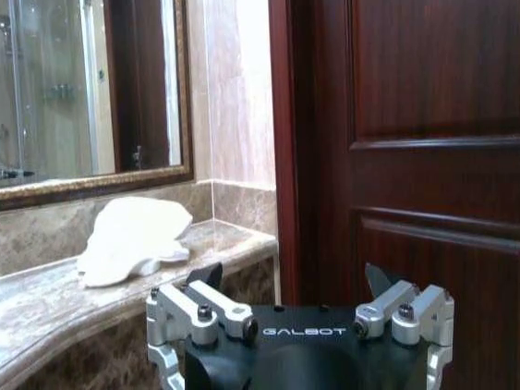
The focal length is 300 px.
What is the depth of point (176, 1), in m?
1.062
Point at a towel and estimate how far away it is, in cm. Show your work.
Location: (133, 237)
Endpoints: (85, 249), (191, 220)
Apparent span = sqrt((191 - 85)^2 + (249 - 220)^2) = 110 px
Actual span: about 27.6 cm
Distance from the camera = focal length * actual span / apparent span = 300 * 27.6 / 110 = 75.3 cm
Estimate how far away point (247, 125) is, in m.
1.038
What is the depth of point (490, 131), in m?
0.629
